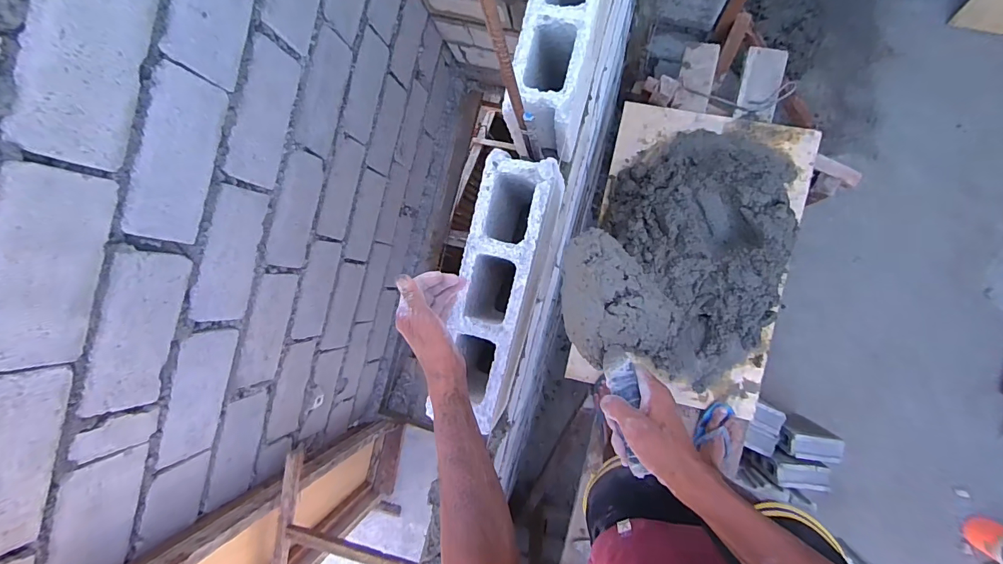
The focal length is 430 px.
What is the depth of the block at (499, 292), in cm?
65.2
